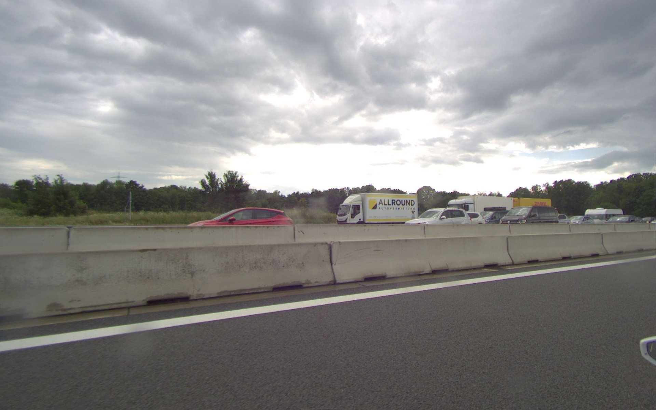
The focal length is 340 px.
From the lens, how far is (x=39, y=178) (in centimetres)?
4349

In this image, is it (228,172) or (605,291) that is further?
(228,172)

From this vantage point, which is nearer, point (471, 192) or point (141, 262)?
point (141, 262)

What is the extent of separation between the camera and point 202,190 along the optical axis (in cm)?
5617

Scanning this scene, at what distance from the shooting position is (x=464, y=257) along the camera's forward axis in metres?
8.94

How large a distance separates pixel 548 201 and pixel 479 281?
49624 millimetres

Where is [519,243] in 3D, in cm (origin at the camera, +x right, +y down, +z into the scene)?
(577, 105, 1030)

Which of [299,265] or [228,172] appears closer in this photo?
[299,265]

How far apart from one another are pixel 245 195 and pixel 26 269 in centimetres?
5183

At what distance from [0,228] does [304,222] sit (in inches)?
303

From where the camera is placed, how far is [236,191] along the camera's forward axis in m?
55.4

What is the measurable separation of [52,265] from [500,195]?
45602 millimetres

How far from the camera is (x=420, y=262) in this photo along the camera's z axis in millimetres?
8077

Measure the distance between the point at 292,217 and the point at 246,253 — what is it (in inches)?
299

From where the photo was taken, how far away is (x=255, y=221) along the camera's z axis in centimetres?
1279

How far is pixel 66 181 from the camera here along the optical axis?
43.2 meters

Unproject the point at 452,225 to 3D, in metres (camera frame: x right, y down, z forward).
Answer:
(5.54, 0.77, 15.25)

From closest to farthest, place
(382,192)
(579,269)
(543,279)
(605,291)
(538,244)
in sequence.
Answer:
(605,291)
(543,279)
(579,269)
(538,244)
(382,192)

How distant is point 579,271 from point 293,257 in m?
7.19

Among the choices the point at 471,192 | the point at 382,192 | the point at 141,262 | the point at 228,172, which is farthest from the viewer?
the point at 228,172

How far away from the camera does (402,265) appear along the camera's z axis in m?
7.76

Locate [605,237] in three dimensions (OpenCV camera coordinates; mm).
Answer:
(10919, 1137, 13351)

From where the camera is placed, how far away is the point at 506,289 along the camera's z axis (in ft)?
20.6
